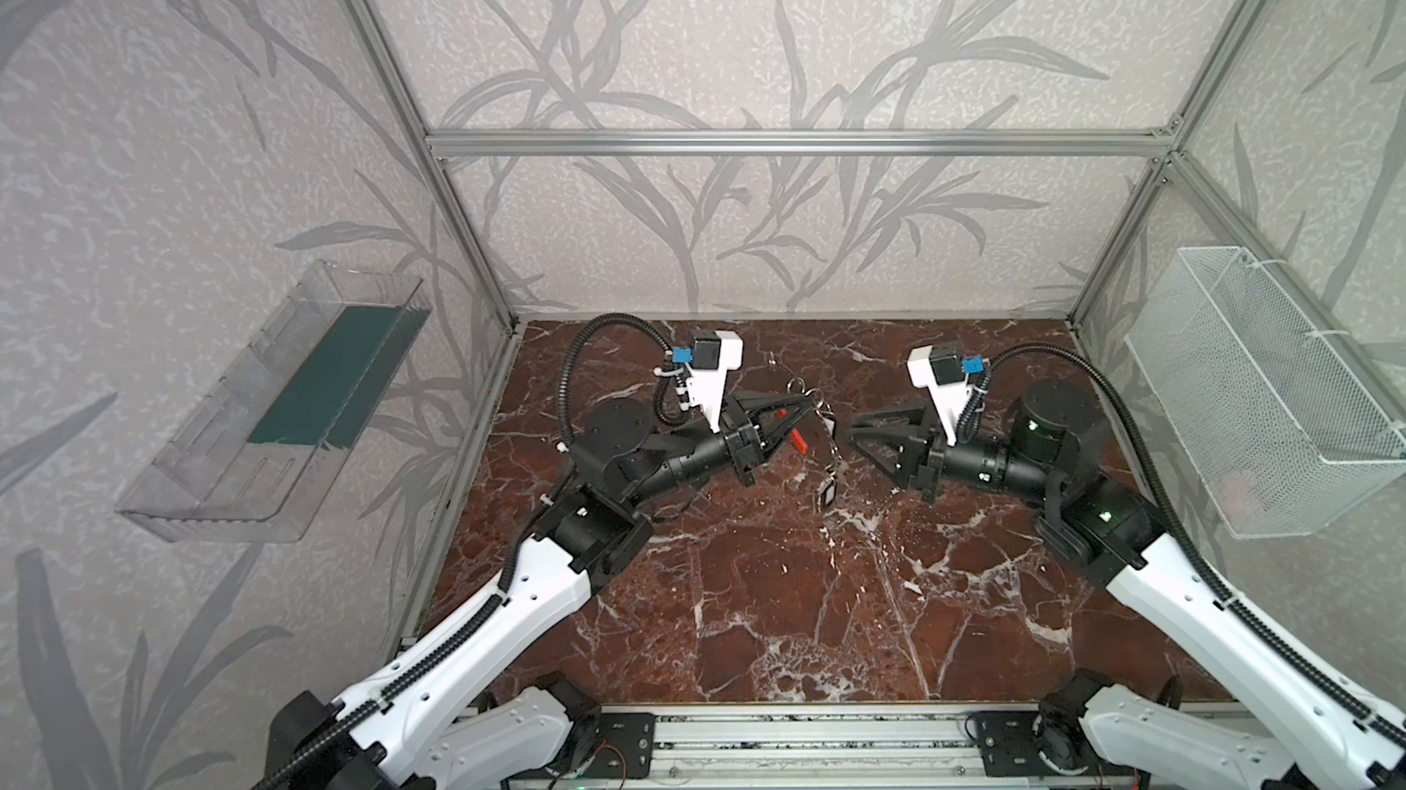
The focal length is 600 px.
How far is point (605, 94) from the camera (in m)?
0.929
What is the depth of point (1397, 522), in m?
0.654
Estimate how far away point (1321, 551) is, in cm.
73.5
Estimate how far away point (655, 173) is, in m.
1.038
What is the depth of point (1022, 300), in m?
1.275
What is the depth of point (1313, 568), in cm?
74.9
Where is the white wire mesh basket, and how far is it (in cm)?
(1295, 445), 62.8 cm
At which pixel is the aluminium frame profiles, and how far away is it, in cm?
(444, 146), 95.7 cm
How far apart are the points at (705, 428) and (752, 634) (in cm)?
41.4
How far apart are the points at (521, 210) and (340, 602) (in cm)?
67.6
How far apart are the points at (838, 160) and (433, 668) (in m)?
0.899
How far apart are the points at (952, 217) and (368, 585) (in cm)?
112.0
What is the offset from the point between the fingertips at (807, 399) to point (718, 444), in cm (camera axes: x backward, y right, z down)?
4.6, -8.8, 4.1
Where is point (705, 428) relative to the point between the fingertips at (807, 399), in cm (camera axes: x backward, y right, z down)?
4.2, -10.2, 2.5
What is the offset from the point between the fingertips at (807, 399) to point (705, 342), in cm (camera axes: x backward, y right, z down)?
6.9, -9.9, -5.6
